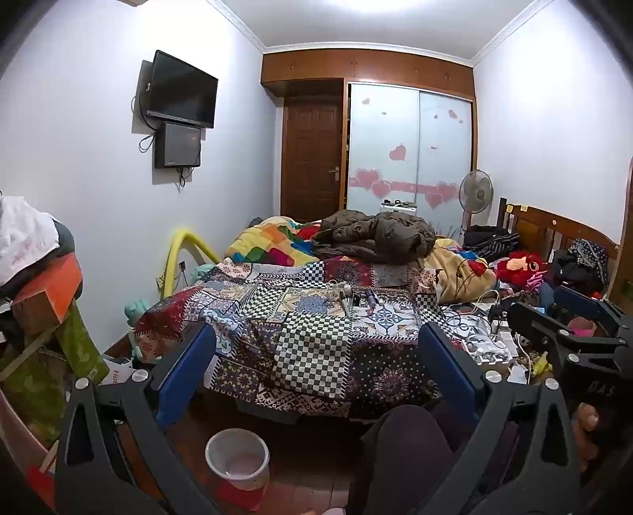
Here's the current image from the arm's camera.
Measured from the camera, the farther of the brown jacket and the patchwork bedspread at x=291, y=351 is the brown jacket.
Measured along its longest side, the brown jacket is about 23 in.
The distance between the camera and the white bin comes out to 23 in.
